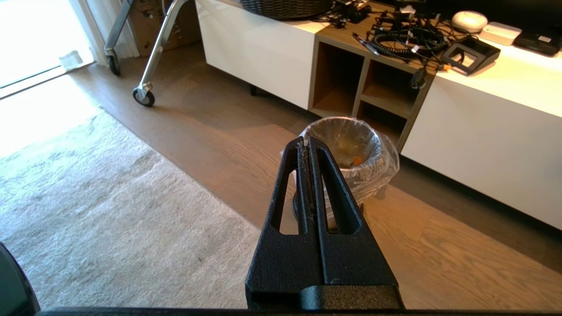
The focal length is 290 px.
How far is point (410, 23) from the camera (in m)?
0.909
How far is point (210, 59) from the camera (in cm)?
137.3
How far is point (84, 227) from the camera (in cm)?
91.2
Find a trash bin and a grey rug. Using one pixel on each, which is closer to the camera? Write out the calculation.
Trash bin: pixel (362, 147), depth: about 80.1 cm
Grey rug: pixel (121, 237), depth: about 88.7 cm
Comparison: 80.1 < 88.7
Closer to the camera: trash bin
